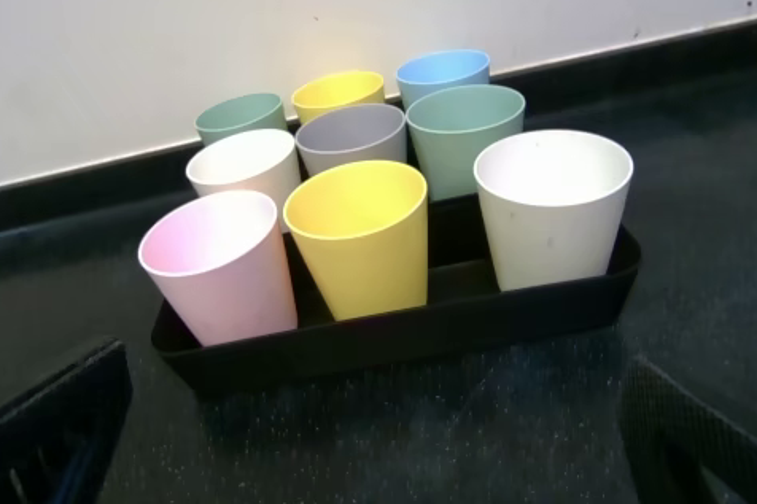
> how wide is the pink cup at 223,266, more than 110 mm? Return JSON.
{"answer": false}
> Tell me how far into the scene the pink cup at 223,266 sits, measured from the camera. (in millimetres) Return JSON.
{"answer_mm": 246}
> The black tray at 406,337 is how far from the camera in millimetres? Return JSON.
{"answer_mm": 272}
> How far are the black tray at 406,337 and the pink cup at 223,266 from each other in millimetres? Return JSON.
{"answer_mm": 102}
